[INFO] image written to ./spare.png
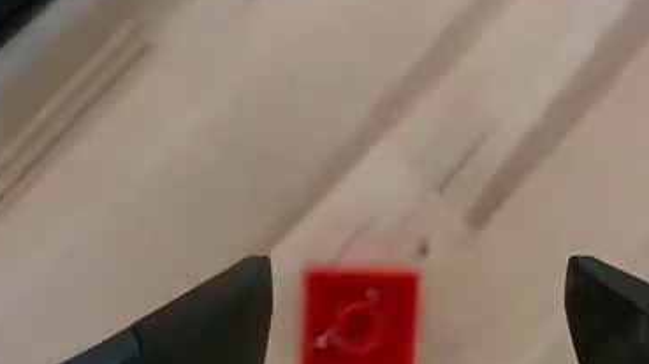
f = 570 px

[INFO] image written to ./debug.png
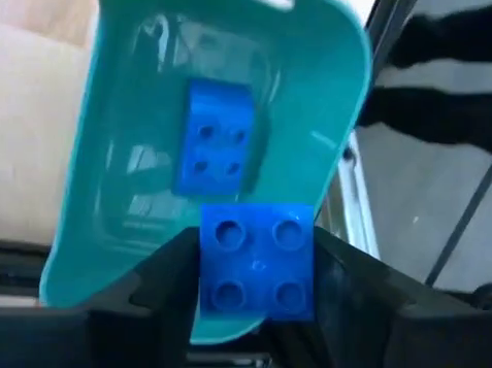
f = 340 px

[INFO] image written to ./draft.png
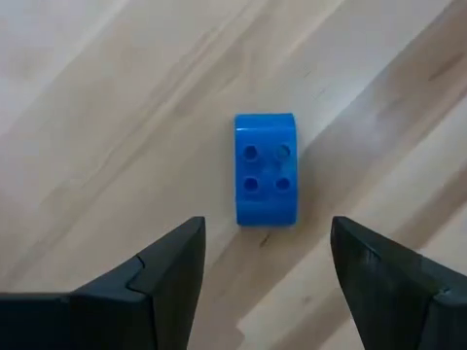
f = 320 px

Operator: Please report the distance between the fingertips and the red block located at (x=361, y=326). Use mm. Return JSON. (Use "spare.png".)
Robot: {"answer_mm": 71}
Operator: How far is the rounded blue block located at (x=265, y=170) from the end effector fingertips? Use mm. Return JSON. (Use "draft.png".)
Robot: {"answer_mm": 58}
